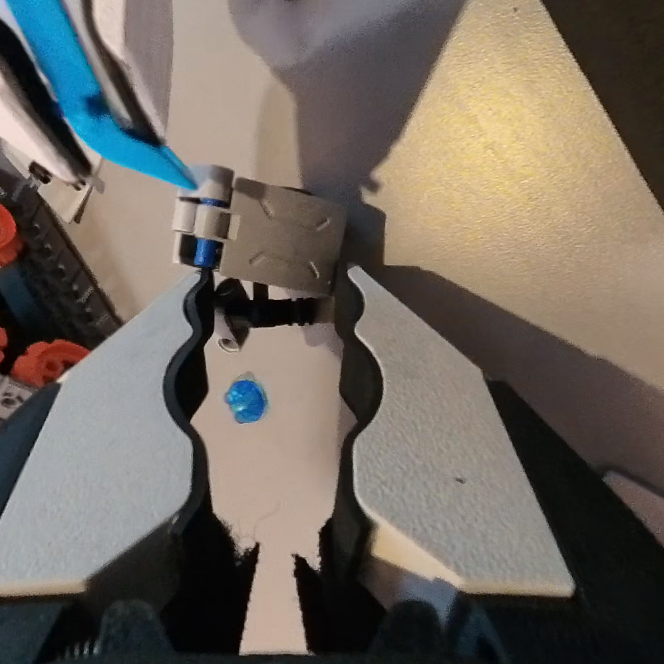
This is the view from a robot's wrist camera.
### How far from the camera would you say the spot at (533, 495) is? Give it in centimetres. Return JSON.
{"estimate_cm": 7.7}

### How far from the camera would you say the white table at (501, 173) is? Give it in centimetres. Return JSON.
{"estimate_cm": 14.2}

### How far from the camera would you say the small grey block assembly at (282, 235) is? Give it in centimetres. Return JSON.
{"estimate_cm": 13.2}

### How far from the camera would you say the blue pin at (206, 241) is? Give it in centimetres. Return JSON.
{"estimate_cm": 12.7}

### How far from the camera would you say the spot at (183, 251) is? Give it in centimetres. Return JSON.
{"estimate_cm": 13.3}

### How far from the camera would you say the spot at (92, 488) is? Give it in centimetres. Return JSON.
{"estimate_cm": 7.1}

